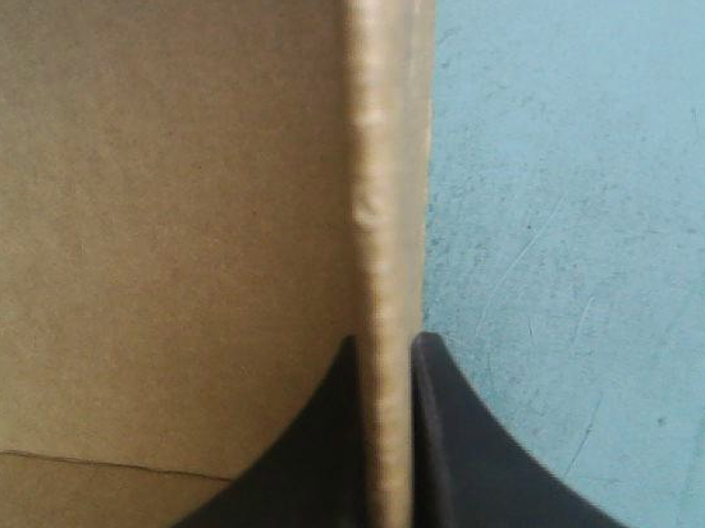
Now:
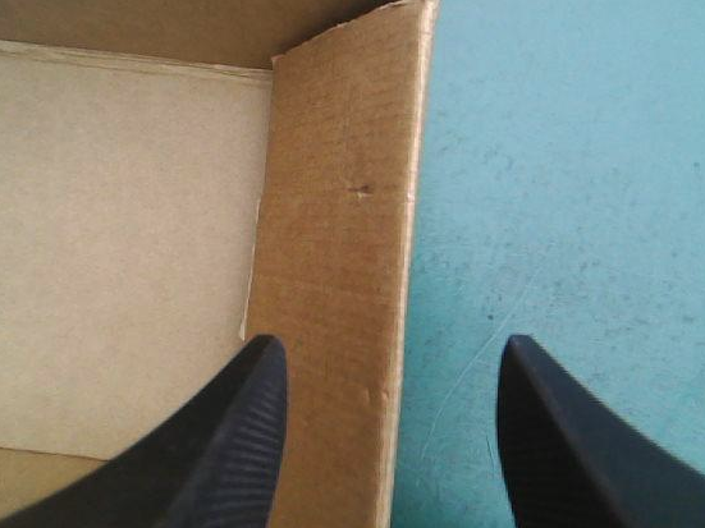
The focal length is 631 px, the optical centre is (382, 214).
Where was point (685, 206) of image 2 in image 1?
[685, 143]
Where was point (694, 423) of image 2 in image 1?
[700, 314]
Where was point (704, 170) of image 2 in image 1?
[699, 115]
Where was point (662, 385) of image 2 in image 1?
[672, 283]
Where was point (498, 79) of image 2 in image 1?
[532, 44]
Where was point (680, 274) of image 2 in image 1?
[683, 195]
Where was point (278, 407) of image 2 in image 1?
on the gripper
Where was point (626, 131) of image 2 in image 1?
[635, 84]
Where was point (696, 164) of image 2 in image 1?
[692, 110]
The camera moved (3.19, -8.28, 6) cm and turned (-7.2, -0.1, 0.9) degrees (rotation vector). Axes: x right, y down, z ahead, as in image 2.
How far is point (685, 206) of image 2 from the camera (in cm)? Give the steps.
In image 1: (685, 143)
Lens distortion: small
With the camera's turn undone = (685, 143) rotated by (7.2, 0.1, -0.9) degrees = (692, 56)
Shift in y = 56 - 206 = -150 px
Pixels from centre = 56 - 214 = -158 px
Depth = (focal length * move down - pixels from centre * move ahead) / shift = (631 * (-8.28) - (-158) * 6) / (-150) = (-5224.68 - (-948)) / (-150) = -4276.68 / (-150) = 28.5 cm
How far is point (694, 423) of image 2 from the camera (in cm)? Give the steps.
In image 1: (700, 314)
Lens distortion: small
With the camera's turn undone = (700, 314) rotated by (7.2, 0.1, -0.9) degrees = (699, 229)
Shift in y = 229 - 423 = -194 px
Pixels from centre = 229 - 214 = 15 px
Depth = (focal length * move down - pixels from centre * move ahead) / shift = (631 * (-8.28) - 15 * 6) / (-194) = (-5224.68 - 90) / (-194) = -5314.68 / (-194) = 27.4 cm
